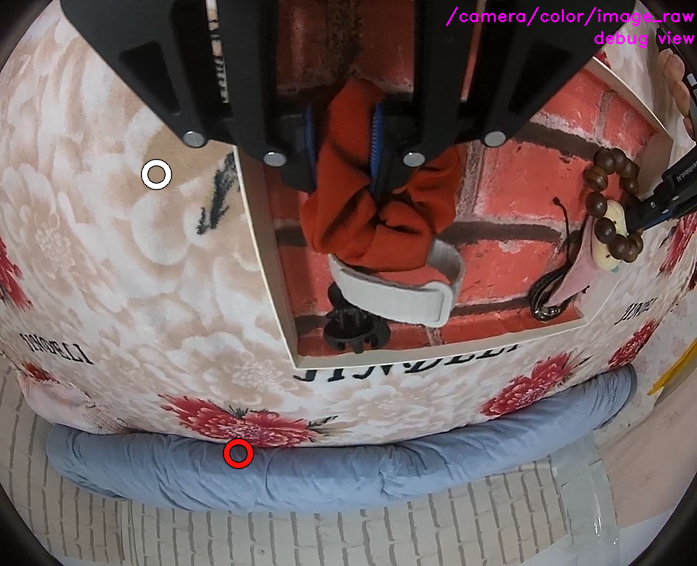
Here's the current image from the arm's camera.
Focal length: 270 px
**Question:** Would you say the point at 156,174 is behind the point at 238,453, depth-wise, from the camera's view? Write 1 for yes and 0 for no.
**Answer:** 0

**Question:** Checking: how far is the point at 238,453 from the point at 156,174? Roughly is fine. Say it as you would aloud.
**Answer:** Fifty-five centimetres.

